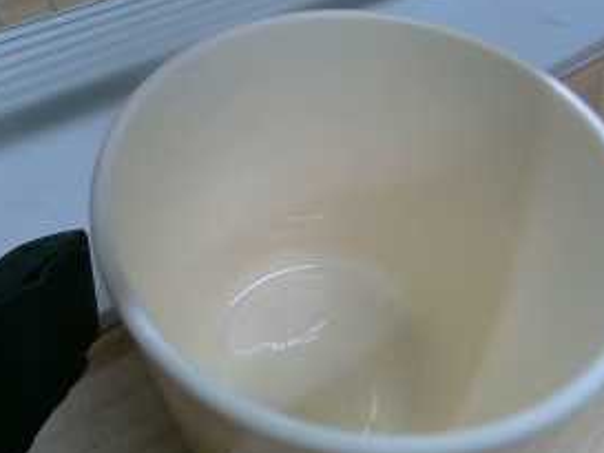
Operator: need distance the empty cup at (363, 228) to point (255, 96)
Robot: 2.1 inches.
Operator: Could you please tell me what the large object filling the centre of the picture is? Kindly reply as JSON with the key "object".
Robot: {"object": "cup"}
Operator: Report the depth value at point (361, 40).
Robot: 3.8 inches.
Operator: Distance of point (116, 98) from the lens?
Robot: 7.2 inches.
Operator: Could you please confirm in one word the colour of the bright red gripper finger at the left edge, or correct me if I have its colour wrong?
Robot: Black
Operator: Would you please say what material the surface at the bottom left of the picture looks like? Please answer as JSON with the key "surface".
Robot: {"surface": "light wood"}
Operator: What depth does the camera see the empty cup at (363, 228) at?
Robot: 5.4 inches.
